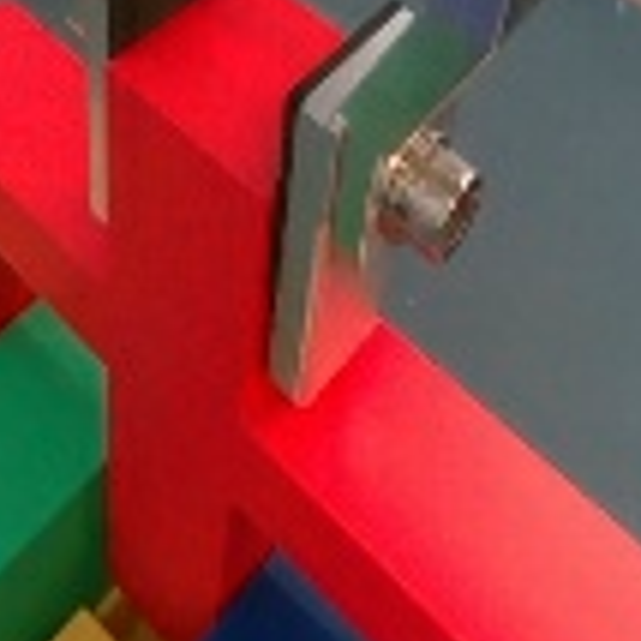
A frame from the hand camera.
Query: i need the depth for the spot at (230, 272)
(Unit: centimetres)
Result: 13.0 centimeters.
Query: Give the depth of the spot at (260, 596) relative to the camera. (Unit: centimetres)
Result: 17.2 centimeters.
Query: How far off is the spot at (152, 278) from whoever took this picture? (Unit: centimetres)
Result: 14.4 centimeters.
Query: What's nearer the camera in this picture, the spot at (56, 362) or the spot at (152, 80)?
Result: The spot at (152, 80).
Query: Compare the spot at (128, 368) with the spot at (614, 512): which one is closer to the camera?
Result: The spot at (128, 368).
Query: Straight-line distance, the spot at (152, 80) to the spot at (128, 368)? (Unit: centimetres)
Result: 4.4 centimeters.
